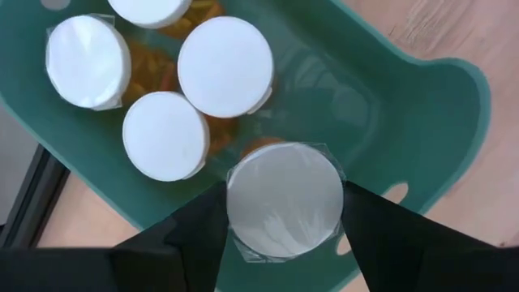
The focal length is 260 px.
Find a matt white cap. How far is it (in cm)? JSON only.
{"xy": [89, 61], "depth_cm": 12.7}
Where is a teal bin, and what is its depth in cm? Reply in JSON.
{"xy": [393, 108], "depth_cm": 16.1}
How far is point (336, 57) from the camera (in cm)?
16.9
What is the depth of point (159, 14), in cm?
11.9
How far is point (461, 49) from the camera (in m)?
0.160
